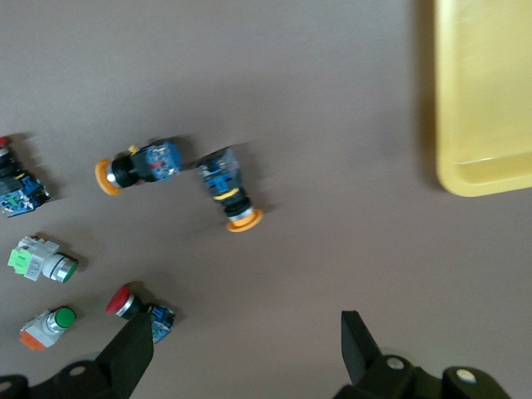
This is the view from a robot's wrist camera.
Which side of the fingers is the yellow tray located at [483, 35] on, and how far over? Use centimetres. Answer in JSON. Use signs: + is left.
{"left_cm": -19.8}

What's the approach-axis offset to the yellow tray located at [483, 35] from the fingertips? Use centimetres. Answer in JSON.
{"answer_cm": 13.2}

